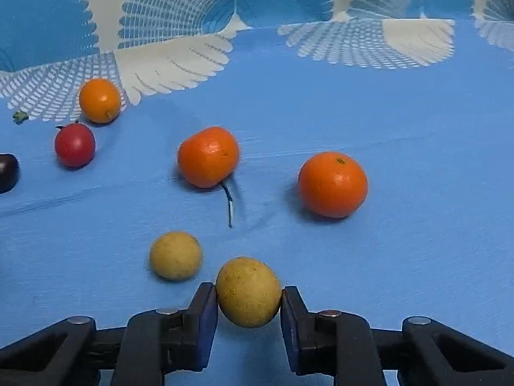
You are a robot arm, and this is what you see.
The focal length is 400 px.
Does the round orange fruit at [333, 181] exceed the width that fits between gripper fingers opened to 8 cm?
1: No 2: Yes
Answer: 1
Taking the red fruit at [75, 140] as the reference point, is the round orange fruit at [333, 181] to the right or to the left in the picture?
1: right 2: left
Answer: 1
